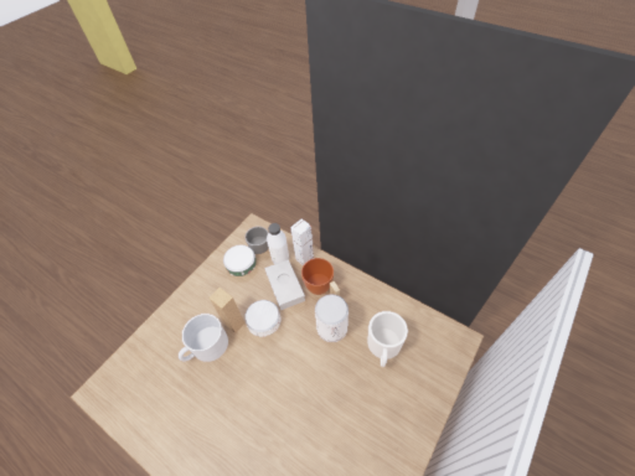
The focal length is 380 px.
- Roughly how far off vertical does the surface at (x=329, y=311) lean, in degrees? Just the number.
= 90
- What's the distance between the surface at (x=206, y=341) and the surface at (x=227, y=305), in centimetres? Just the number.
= 14.8
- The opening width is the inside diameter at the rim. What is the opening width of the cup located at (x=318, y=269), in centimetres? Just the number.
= 7.8
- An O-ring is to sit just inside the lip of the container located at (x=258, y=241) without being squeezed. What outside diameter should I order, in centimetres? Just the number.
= 6.1
